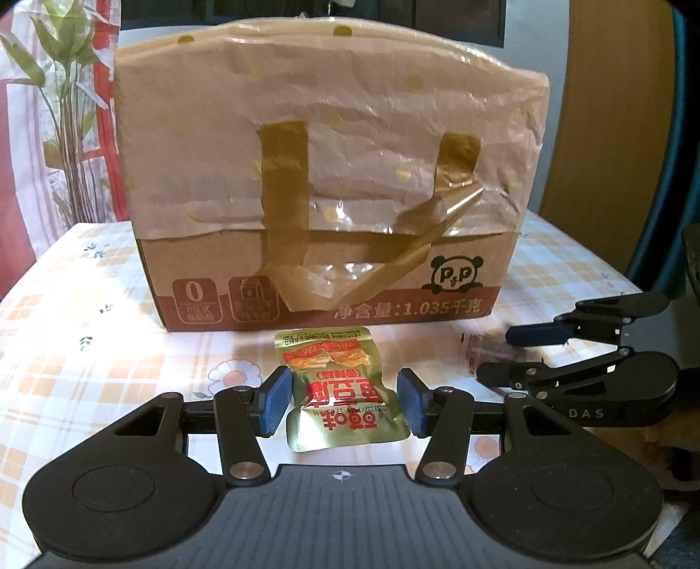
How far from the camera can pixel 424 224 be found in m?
0.211

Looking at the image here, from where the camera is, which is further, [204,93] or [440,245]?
[440,245]

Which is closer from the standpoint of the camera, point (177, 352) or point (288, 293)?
point (288, 293)

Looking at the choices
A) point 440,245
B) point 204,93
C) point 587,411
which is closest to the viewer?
point 587,411

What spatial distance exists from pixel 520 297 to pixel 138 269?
0.431 m

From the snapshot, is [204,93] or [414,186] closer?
[204,93]

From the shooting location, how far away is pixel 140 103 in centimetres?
14.5

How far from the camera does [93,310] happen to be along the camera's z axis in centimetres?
26.4

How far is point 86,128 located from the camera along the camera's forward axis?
0.460 metres

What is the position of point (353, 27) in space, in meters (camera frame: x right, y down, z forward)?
(0.007, -0.149, 0.136)

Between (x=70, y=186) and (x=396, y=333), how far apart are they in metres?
0.656

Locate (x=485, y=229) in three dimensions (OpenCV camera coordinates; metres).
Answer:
(0.109, -0.050, 0.224)

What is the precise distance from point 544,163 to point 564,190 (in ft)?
1.867

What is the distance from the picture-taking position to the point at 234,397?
94 millimetres

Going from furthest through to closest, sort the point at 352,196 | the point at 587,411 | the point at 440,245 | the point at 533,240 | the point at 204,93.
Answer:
the point at 533,240 → the point at 440,245 → the point at 352,196 → the point at 204,93 → the point at 587,411

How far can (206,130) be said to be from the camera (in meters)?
0.163

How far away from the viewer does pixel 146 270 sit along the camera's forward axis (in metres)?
0.214

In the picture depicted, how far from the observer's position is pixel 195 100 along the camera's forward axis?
0.151 metres

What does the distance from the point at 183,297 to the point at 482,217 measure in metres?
0.232

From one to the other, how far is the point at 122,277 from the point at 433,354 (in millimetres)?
338

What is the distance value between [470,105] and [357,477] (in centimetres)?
20.7

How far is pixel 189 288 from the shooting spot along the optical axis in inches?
8.95

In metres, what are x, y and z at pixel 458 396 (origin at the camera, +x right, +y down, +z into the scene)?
(0.038, 0.032, 0.097)
